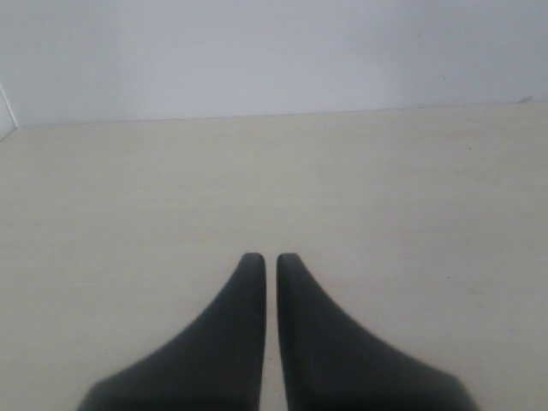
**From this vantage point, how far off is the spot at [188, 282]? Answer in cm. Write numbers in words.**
thirty-six centimetres

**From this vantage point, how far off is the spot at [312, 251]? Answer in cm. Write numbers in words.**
thirty-nine centimetres

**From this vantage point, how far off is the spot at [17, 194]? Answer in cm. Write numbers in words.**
forty-nine centimetres

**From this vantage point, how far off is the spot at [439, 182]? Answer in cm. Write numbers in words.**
forty-nine centimetres

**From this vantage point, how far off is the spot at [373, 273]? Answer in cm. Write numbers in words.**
thirty-seven centimetres

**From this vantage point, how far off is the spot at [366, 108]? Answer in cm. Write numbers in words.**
sixty-four centimetres

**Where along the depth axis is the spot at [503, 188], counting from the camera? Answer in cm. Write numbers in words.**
forty-seven centimetres

